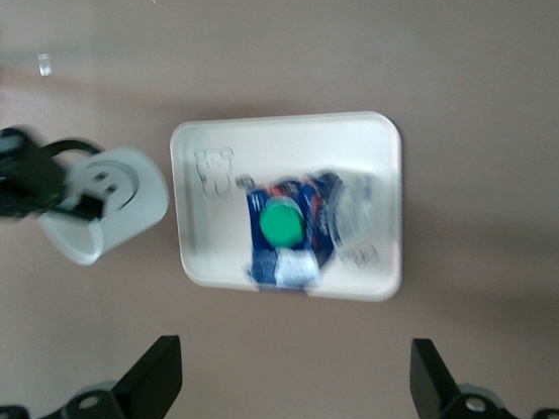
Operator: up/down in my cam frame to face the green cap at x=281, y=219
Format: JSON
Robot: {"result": "up"}
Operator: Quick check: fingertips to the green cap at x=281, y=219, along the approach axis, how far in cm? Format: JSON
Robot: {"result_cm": 13.2}
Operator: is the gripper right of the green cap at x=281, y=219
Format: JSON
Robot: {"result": true}
